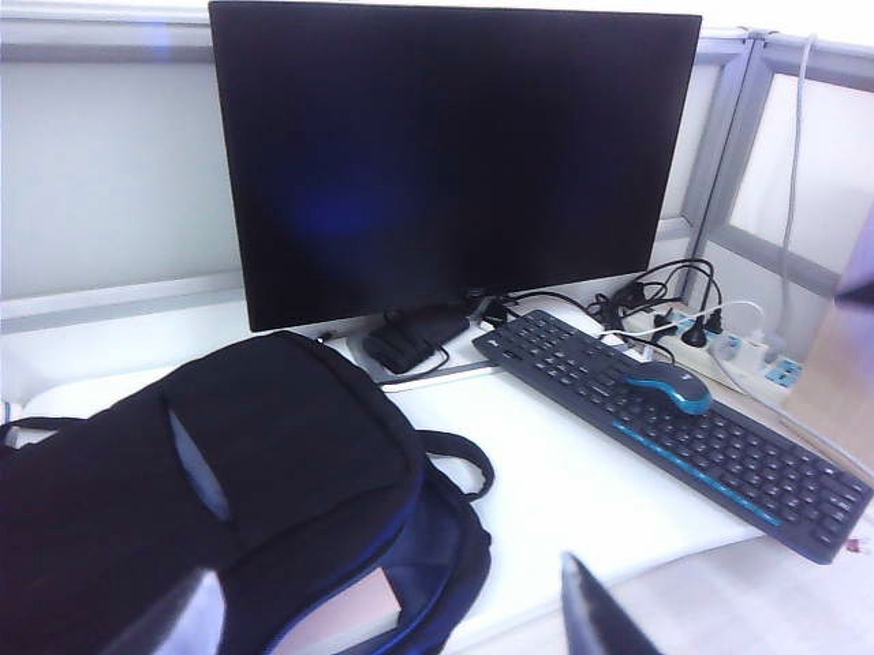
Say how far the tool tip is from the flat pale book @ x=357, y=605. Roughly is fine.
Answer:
roughly 39 centimeters
